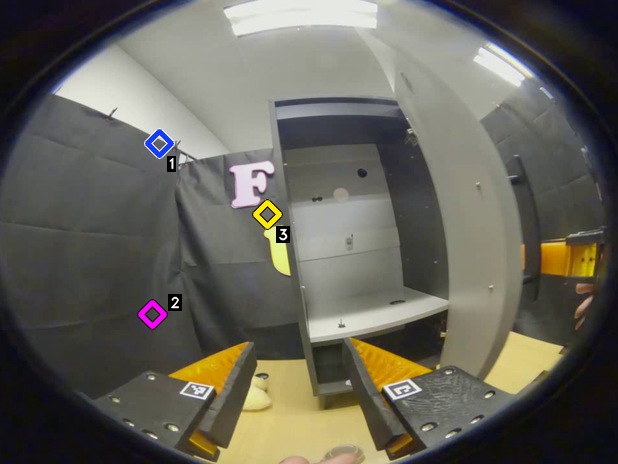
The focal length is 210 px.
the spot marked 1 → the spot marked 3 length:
25.6cm
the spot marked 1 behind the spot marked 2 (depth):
6.9cm
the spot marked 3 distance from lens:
33.2cm
